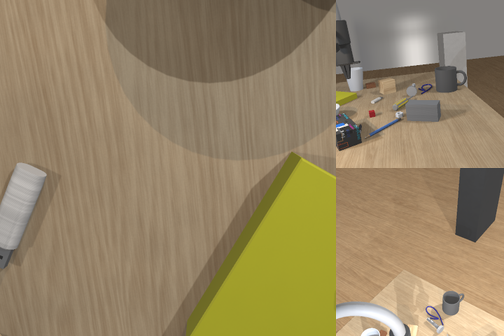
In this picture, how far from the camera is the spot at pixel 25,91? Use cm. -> Approx. 19.4 cm
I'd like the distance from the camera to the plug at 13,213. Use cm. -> Approx. 19.6 cm
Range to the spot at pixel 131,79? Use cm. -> Approx. 18.8 cm
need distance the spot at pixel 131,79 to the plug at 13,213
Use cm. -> Approx. 8.7 cm
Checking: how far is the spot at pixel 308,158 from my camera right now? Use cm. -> Approx. 18.6 cm
